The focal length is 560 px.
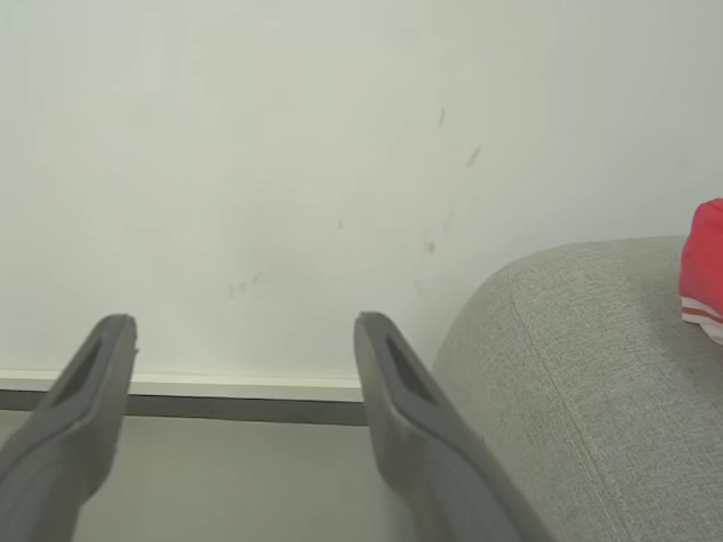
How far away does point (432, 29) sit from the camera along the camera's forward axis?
48.6cm

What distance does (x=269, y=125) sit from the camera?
518 millimetres

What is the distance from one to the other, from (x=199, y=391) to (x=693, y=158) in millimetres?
558

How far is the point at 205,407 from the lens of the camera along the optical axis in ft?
2.205

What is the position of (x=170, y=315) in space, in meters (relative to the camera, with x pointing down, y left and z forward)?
(0.051, 0.222, 0.611)

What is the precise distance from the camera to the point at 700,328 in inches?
12.48

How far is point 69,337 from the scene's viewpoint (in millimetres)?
622

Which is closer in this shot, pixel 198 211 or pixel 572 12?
pixel 572 12

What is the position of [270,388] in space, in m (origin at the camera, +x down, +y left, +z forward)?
(0.145, 0.111, 0.655)

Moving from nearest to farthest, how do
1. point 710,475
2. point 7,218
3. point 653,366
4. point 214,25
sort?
point 710,475
point 653,366
point 214,25
point 7,218

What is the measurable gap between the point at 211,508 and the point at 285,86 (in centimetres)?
45.6

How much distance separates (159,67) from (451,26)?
10.01 inches

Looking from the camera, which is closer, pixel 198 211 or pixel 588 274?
pixel 588 274

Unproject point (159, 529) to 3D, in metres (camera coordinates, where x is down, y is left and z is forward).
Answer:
(0.287, 0.221, 0.559)

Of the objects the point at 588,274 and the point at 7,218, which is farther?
the point at 7,218

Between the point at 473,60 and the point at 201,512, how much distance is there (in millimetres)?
532

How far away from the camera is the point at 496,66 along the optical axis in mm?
502

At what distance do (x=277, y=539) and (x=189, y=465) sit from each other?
14.9 cm

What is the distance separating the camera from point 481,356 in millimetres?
386

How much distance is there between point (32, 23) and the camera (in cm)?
46.6

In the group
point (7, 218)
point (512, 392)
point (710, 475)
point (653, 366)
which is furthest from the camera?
point (7, 218)

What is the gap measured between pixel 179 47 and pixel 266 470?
1.537 feet

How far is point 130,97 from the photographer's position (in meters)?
0.500
